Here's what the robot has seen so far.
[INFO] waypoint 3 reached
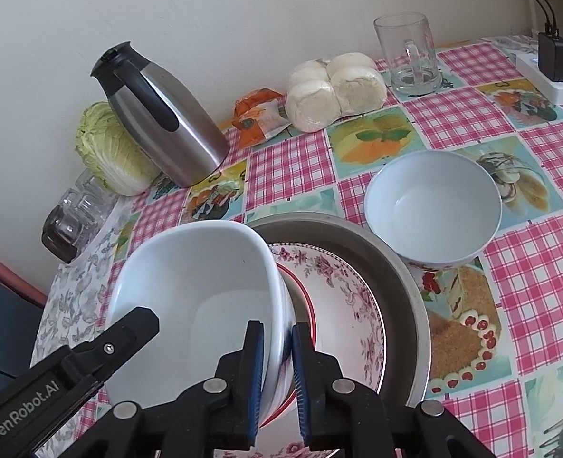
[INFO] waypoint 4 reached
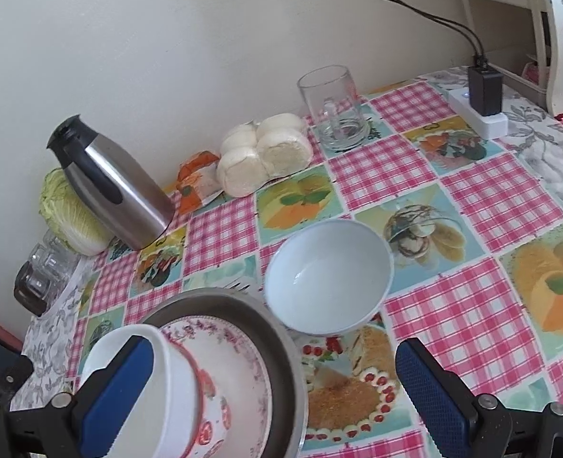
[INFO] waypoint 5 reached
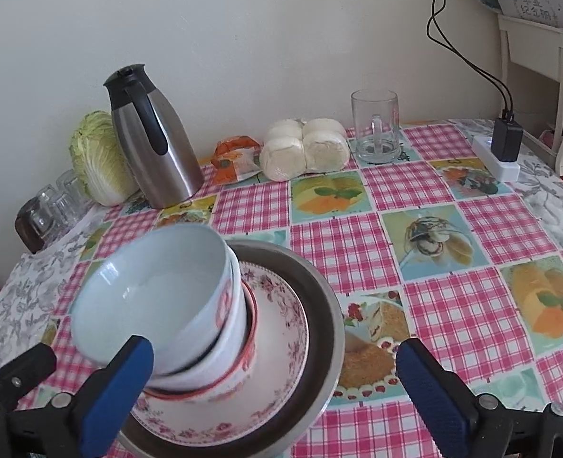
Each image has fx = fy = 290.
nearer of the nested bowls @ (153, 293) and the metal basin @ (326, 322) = The nested bowls.
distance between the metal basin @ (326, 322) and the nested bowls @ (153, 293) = 134 mm.
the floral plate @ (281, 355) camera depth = 231 mm.
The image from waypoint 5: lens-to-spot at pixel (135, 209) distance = 559 mm.
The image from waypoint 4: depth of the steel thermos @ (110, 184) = 380 mm.
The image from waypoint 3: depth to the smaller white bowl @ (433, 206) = 233 mm.
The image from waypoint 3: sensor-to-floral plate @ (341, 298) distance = 212 mm.
